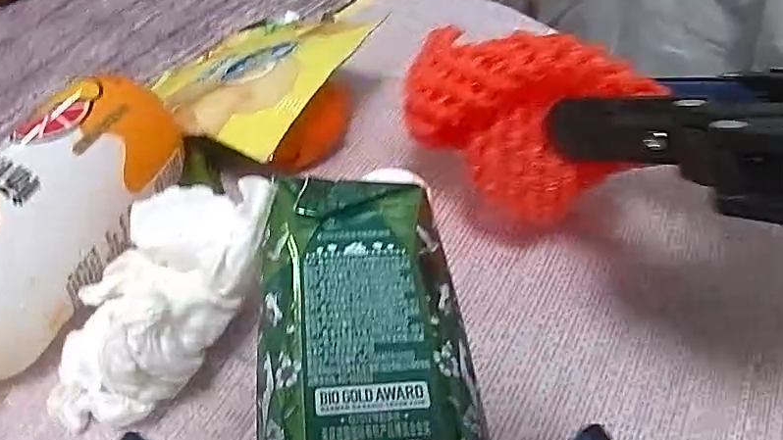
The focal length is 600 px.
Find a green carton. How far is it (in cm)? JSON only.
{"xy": [376, 401], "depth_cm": 11.4}
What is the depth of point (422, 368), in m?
0.119
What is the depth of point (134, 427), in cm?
16.8
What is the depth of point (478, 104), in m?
0.178
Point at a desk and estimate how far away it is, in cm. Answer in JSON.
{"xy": [606, 322], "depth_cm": 18.3}
